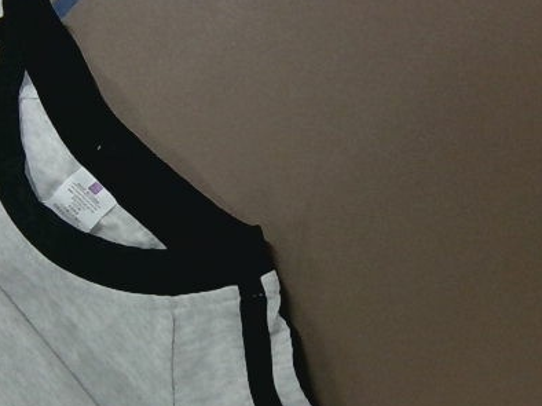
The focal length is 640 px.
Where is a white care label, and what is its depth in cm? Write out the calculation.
Location: (81, 201)
Opposite edges: (62, 183), (98, 221)
Apparent size = sqrt((98 - 62)^2 + (221 - 183)^2) = 52 px
Real size ≈ 2.6 cm
Distance = focal length * real size / apparent size = 640 * 2.6 / 52 = 32.0 cm
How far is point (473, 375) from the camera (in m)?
0.253
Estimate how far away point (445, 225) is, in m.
0.265
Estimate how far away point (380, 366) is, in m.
0.262
